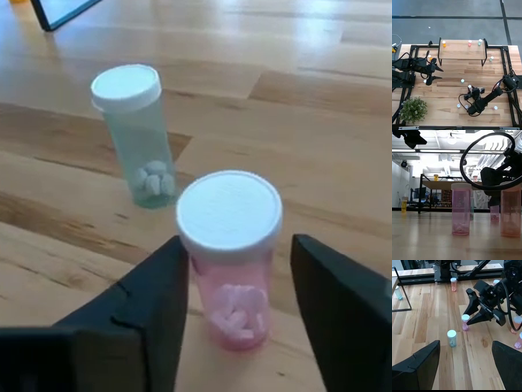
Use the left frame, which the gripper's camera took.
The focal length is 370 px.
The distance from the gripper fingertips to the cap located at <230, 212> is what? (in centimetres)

Approximately 2.4cm.

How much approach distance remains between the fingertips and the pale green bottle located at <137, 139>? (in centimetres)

That'd be 5.1cm.

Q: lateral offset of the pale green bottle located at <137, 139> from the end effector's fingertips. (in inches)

Roughly 1.6in left for the pale green bottle located at <137, 139>.

